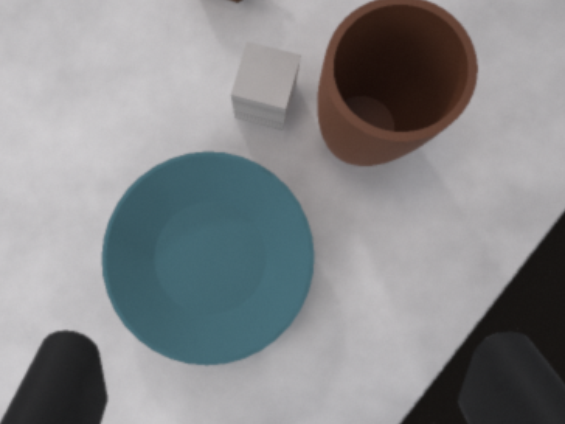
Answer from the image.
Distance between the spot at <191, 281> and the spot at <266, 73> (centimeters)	14.8 centimeters
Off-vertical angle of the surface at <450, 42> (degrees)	1 degree
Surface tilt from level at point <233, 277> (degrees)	0 degrees
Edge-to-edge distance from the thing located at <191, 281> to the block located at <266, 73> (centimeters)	3.2 centimeters
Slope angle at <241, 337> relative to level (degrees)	36 degrees
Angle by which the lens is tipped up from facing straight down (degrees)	9 degrees
